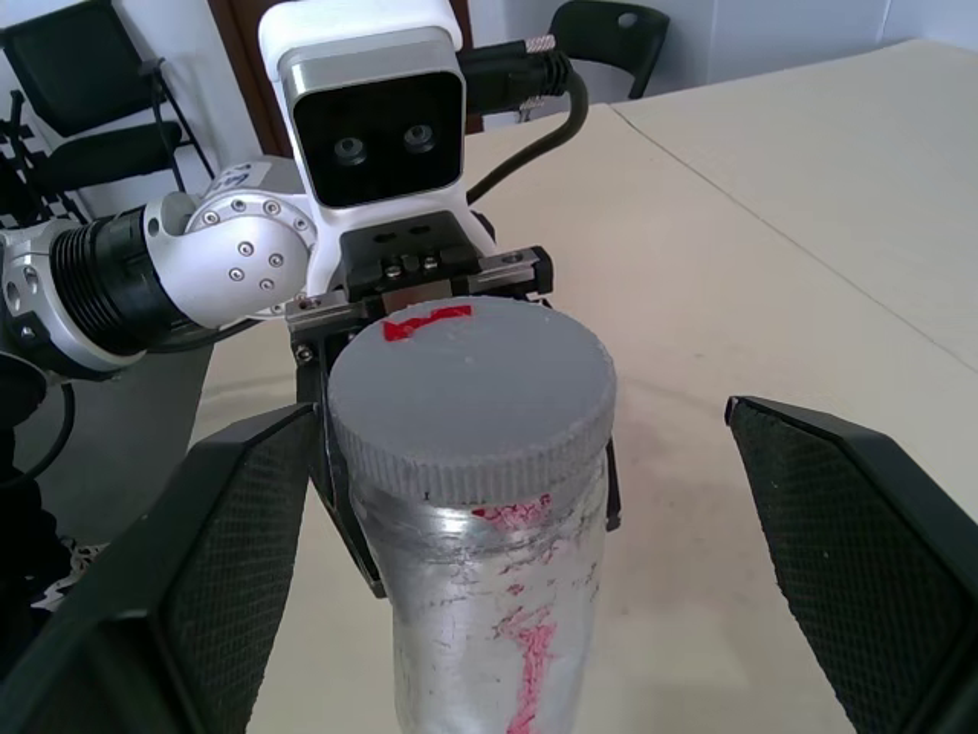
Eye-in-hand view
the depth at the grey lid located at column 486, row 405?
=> Looks like 0.09 meters.
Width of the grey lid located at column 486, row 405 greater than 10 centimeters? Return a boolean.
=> false
